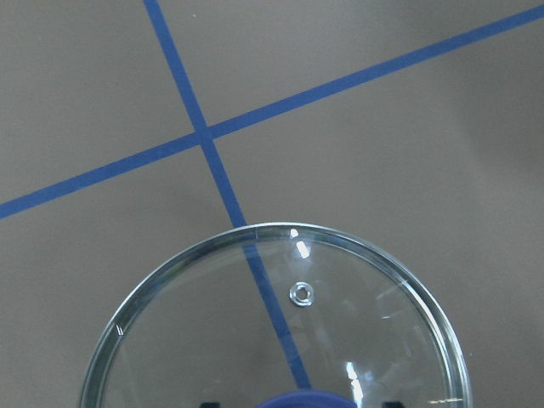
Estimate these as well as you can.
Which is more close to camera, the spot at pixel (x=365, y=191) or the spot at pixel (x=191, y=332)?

spot at pixel (x=191, y=332)

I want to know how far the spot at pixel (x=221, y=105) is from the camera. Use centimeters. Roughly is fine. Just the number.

30

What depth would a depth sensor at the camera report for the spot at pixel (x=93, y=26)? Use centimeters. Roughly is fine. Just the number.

29

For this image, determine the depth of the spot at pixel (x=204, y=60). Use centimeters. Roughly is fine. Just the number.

30

